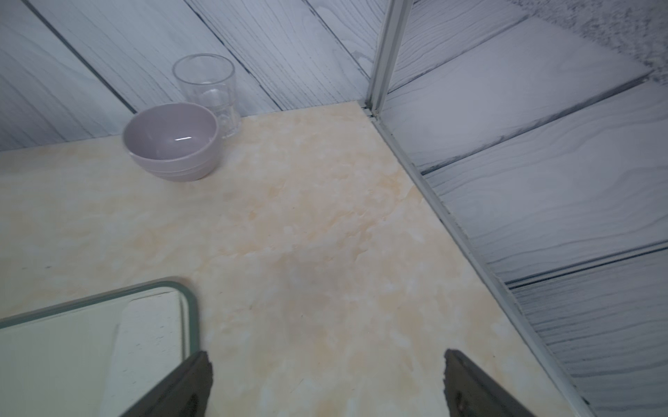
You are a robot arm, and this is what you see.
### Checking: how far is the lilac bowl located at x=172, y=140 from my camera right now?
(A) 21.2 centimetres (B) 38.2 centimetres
(B)

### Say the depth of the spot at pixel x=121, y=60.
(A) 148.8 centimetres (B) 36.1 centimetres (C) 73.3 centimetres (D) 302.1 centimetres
(B)

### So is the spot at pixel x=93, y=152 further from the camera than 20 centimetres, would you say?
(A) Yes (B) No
(A)

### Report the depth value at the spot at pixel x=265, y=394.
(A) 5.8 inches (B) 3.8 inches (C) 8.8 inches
(C)

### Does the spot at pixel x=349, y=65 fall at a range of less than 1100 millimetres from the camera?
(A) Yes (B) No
(A)

